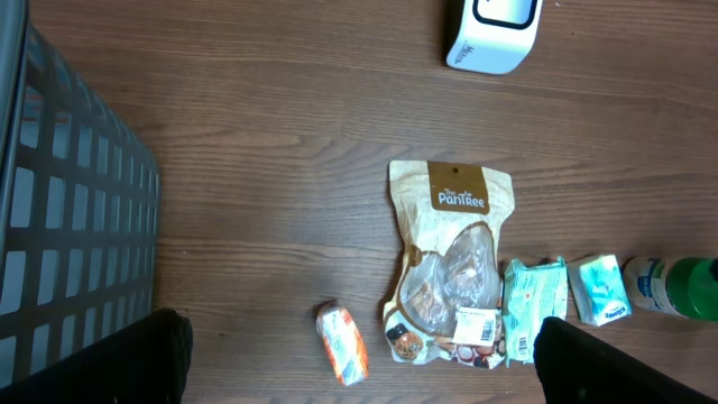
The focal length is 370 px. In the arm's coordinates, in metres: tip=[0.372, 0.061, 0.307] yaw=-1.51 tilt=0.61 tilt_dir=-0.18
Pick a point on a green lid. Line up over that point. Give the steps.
Green lid: pixel (691, 286)
Going straight down, the gripper lands at: (313, 269)
Gap right in the picture ~ 0.388 m
Gap up in the picture ~ -0.014 m
Picture right, in the arm's axes = (cos(yaw), sin(yaw)) = (cos(-1.51), sin(-1.51)) = (0.061, -0.998)
Picture up, in the arm's axes = (-sin(yaw), cos(yaw)) = (0.998, 0.061)
Move = gap right * picture right + gap up * picture up = 0.388 * (0.061, -0.998) + (-0.014) * (0.998, 0.061) = (0.010, -0.388) m
Goal = tip + move = (0.372, 0.061) + (0.010, -0.388) = (0.382, -0.327) m
Distance to move = sqrt(0.010**2 + (-0.388)**2) = 0.388 m
Lined up before the move (within 0.02 m)? 0.388 >= 0.02, so no
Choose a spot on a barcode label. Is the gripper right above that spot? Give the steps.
Barcode label: pixel (475, 332)
Going straight down, the gripper lands at: (313, 269)
Gap right in the picture ~ 0.173 m
Gap up in the picture ~ -0.066 m
Picture right, in the arm's axes = (cos(yaw), sin(yaw)) = (cos(-1.51), sin(-1.51)) = (0.061, -0.998)
Picture up, in the arm's axes = (-sin(yaw), cos(yaw)) = (0.998, 0.061)
Move = gap right * picture right + gap up * picture up = 0.173 * (0.061, -0.998) + (-0.066) * (0.998, 0.061) = (-0.055, -0.177) m
Goal = tip + move = (0.372, 0.061) + (-0.055, -0.177) = (0.317, -0.116) m
Distance to move = sqrt((-0.055)**2 + (-0.177)**2) = 0.185 m
Lined up (within 0.02 m)? 0.185 >= 0.02, so no
